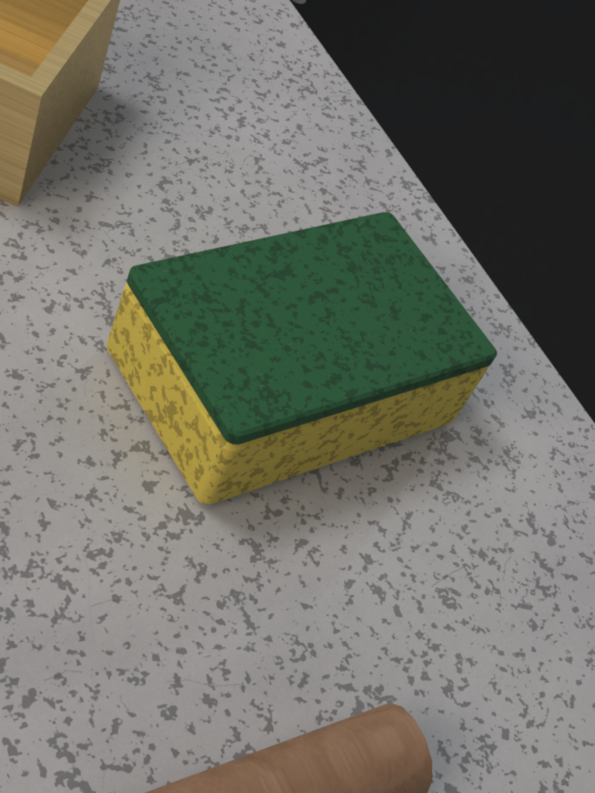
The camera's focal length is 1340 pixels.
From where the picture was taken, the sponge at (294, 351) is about 38.6 centimeters away.
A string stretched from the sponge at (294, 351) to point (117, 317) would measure 5.6 centimeters.
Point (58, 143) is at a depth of 46.1 centimeters.
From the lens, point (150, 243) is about 44.8 centimeters away.
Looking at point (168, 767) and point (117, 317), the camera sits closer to point (168, 767).
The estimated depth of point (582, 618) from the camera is 40.6 centimeters.
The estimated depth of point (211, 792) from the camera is 30.8 centimeters.
